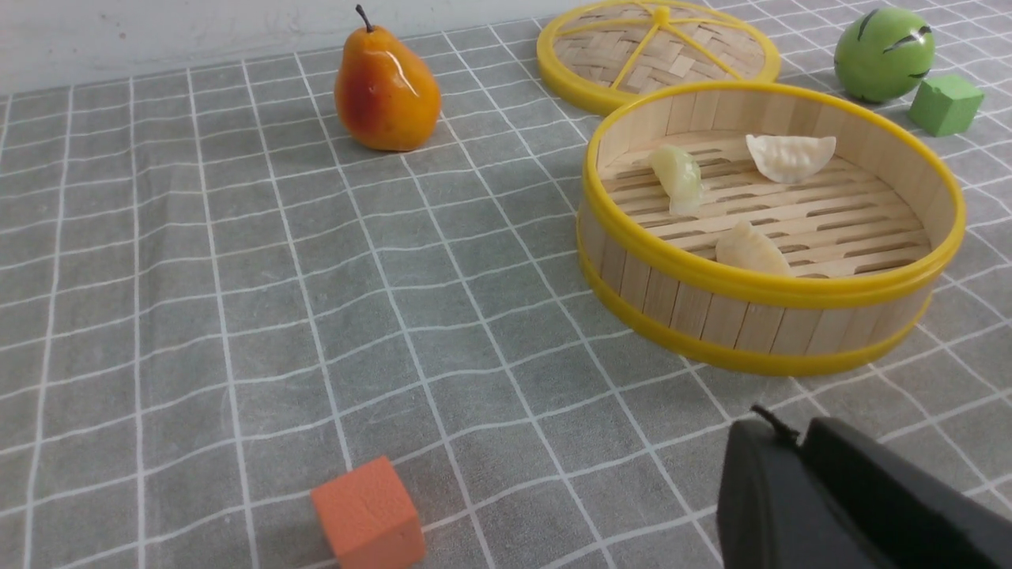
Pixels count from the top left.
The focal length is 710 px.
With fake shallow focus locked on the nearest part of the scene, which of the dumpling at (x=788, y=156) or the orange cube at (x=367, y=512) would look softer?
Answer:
The dumpling.
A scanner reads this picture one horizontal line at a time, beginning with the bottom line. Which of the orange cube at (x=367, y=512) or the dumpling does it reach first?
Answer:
The orange cube.
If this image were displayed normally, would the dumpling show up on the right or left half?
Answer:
Right.
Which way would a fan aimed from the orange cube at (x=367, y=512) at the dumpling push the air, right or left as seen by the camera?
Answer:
Right.
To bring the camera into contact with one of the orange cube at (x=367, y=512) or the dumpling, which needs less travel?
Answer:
The orange cube.
